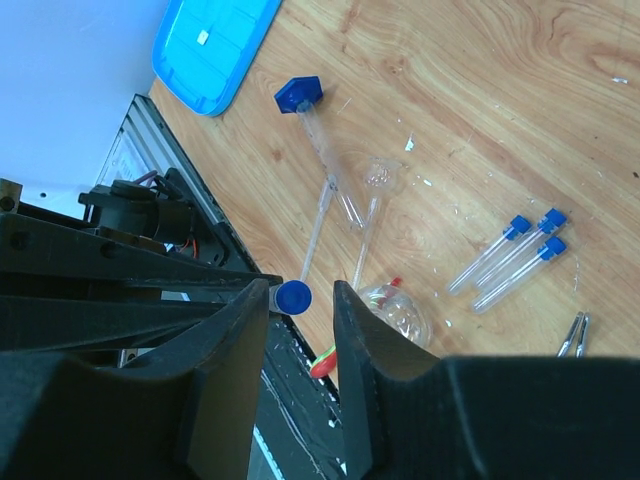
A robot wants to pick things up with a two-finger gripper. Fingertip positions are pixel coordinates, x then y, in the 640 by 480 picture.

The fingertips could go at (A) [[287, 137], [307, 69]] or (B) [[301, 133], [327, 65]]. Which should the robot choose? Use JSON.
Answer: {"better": "A", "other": "slips"}

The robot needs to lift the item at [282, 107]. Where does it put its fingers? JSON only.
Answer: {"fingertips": [[292, 130], [314, 63]]}

